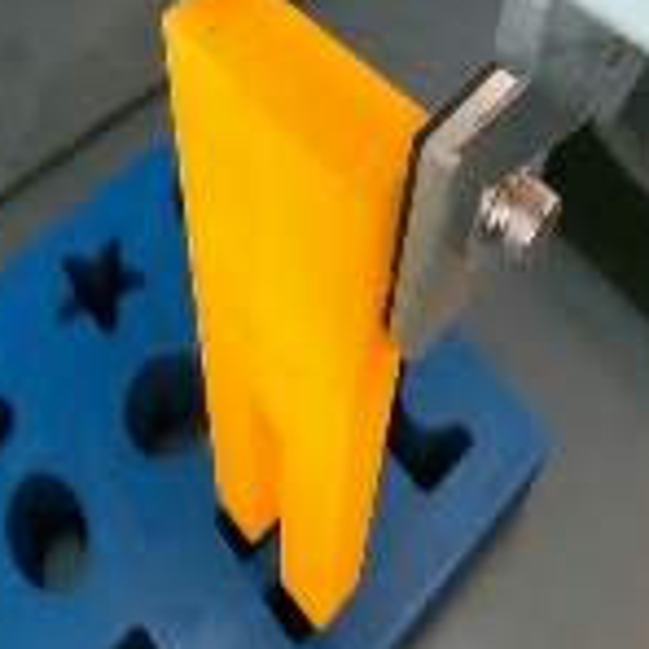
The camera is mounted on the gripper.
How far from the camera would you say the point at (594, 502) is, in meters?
0.35 meters.

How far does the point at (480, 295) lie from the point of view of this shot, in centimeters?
40 centimeters.

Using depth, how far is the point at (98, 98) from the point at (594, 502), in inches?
14 inches.

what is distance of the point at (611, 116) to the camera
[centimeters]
46 centimeters.

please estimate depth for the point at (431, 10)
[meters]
0.51 meters.

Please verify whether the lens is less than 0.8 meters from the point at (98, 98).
Yes.

